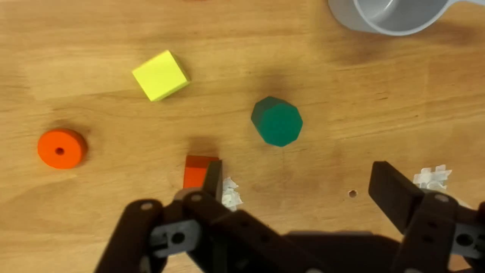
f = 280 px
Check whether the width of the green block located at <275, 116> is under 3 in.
yes

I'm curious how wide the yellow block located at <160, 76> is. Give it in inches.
1.3 in

